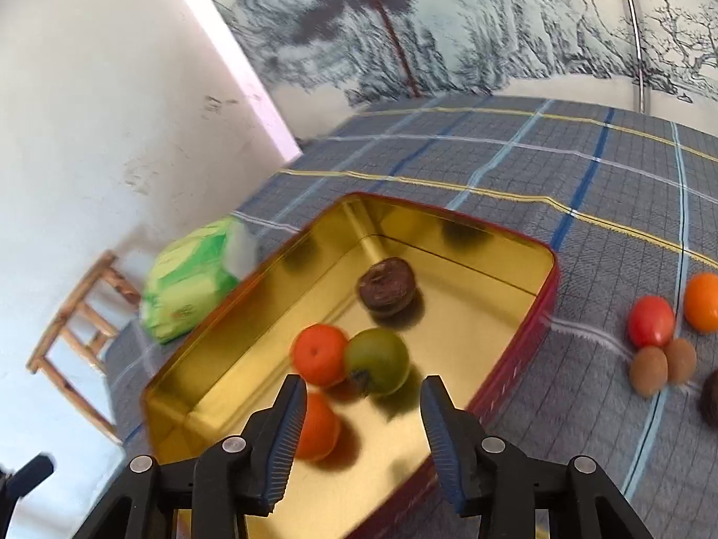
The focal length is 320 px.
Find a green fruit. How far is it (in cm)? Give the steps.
Location: (378, 367)
Endpoints: (372, 328), (382, 397)
Size in the image = √((382 − 372)² + (397 − 328)²) = 70 px
Real size ≈ 3.7 cm
Depth = focal length × real size ÷ size in the image = 320 × 3.7 ÷ 70 = 16.9 cm
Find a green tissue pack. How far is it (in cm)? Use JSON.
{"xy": [193, 285], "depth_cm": 26.9}
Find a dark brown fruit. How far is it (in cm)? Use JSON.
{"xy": [387, 286], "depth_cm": 20.9}
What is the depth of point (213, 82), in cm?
77.2
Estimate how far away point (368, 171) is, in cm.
38.0
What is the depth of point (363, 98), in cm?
70.4
